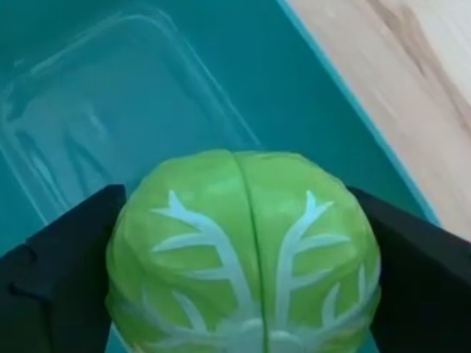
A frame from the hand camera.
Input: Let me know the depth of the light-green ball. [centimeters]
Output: 7.3
